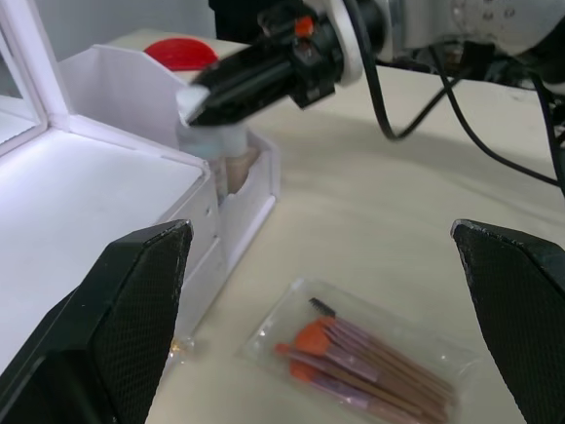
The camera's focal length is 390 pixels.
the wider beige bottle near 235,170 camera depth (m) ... 0.321
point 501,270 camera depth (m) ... 0.080
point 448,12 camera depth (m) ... 0.235
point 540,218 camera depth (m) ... 0.378
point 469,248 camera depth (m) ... 0.094
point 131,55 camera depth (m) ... 0.351
